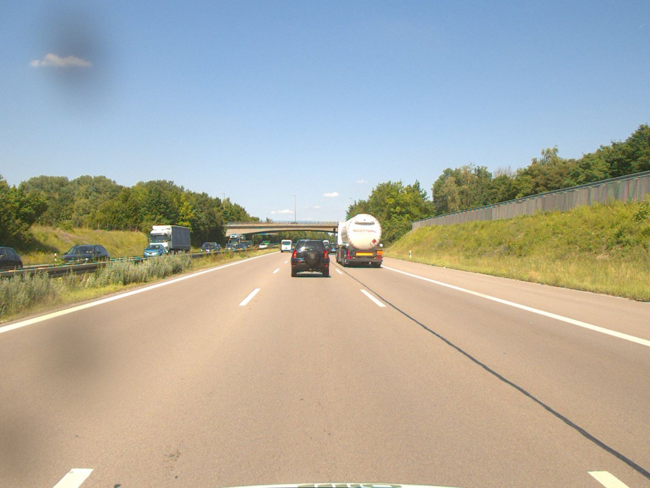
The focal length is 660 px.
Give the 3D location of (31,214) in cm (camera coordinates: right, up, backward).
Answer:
(-3153, 305, -7004)

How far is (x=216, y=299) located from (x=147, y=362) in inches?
371

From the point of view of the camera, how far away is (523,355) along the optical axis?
933 centimetres

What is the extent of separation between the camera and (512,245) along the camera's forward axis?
4735cm

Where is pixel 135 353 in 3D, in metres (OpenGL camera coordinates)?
(-2.64, -1.45, -9.08)

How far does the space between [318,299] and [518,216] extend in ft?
140

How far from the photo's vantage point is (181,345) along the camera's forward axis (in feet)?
32.0

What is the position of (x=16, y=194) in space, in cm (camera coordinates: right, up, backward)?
(-3310, 503, -6994)

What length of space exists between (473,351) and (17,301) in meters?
9.94

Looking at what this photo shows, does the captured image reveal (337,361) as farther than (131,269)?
No

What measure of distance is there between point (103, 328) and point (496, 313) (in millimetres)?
8452

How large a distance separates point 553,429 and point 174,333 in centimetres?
705

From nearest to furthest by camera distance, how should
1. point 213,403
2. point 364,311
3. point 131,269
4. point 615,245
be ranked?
point 213,403
point 364,311
point 131,269
point 615,245

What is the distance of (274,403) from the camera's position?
20.6ft

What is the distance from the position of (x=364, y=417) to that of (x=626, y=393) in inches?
121

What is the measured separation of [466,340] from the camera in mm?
10637

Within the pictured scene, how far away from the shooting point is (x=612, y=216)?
36334mm

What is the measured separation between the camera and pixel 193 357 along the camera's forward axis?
880 centimetres

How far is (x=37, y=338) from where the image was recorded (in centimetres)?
1030

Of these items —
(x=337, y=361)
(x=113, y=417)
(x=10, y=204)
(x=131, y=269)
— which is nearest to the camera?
(x=113, y=417)

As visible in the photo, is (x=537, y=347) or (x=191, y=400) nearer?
(x=191, y=400)

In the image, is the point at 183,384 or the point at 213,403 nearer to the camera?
the point at 213,403

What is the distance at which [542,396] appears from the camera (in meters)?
6.81
